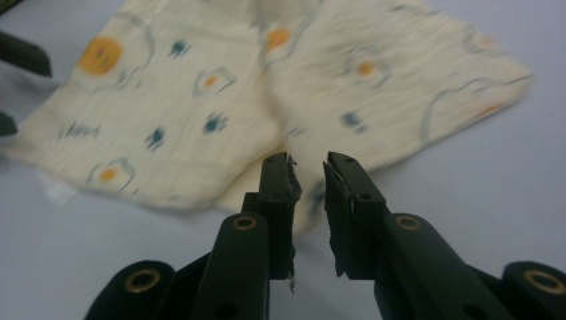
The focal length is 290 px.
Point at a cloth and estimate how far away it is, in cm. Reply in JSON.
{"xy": [267, 100], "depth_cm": 19.5}
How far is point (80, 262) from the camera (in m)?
0.17
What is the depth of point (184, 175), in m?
0.18
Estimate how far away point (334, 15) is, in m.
0.22
